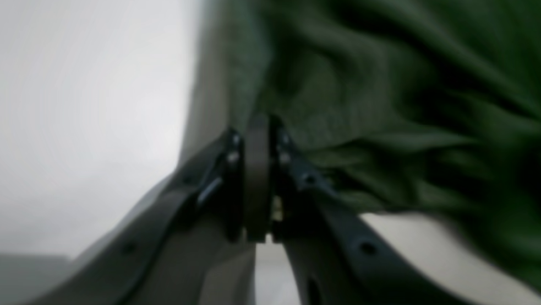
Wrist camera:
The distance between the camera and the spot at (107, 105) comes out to 11.2 centimeters.
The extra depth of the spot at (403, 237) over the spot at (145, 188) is 5.1 centimeters.
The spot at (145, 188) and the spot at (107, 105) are 3.6 centimeters apart.
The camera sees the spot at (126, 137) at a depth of 11.3 centimeters.
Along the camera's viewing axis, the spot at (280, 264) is 12.6 centimeters out.
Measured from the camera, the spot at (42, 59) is 10.5 centimeters away.
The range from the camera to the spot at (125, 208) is 10.8 centimeters.
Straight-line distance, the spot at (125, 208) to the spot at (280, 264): 6.6 centimeters.
